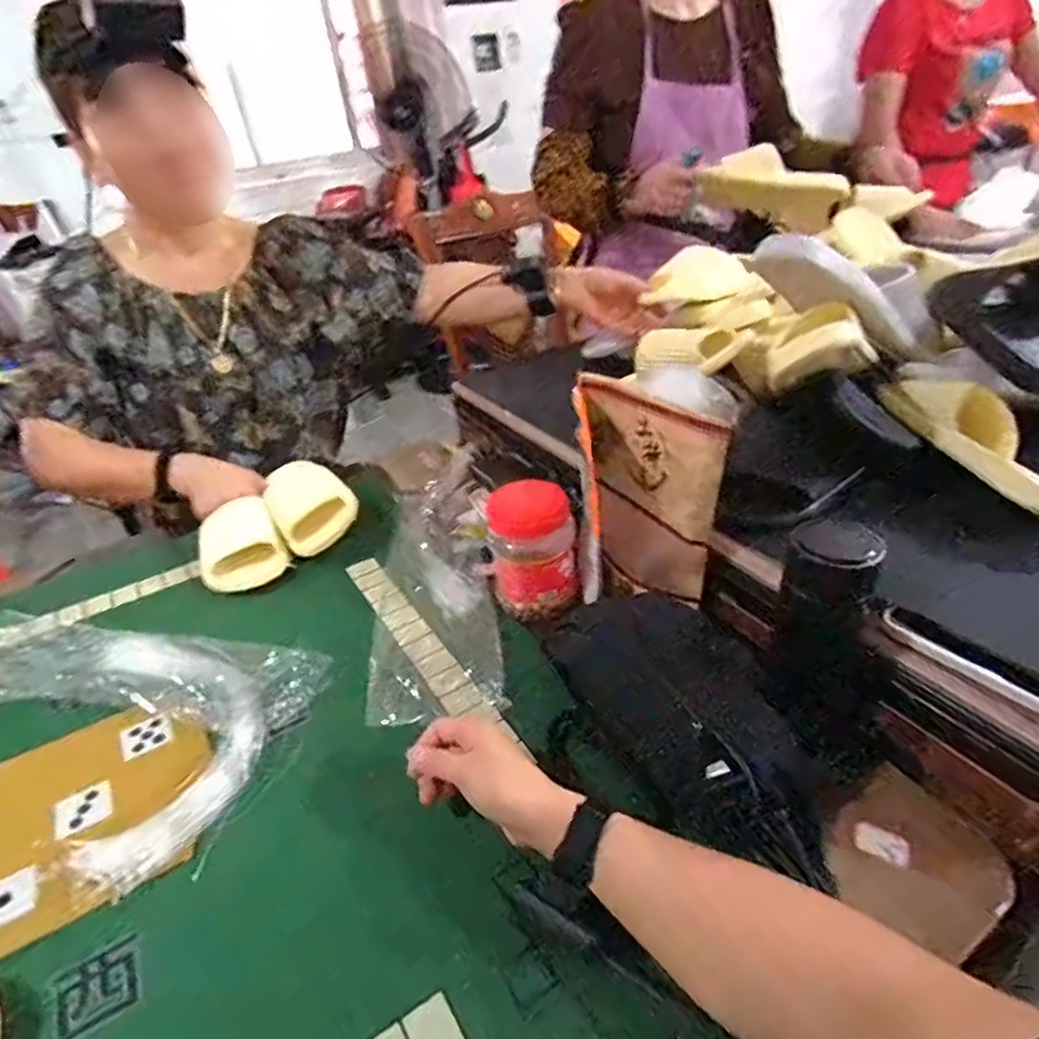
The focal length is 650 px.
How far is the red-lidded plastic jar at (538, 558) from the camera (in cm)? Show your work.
Edge pixels: (525, 479), (541, 619)
Real size ≈ 15.5 cm
Apparent size = √((541 − 525)² + (619 − 479)²) = 141 px
Distance = focal length × real size / apparent size = 650 × 15.5 / 141 = 71.5 cm
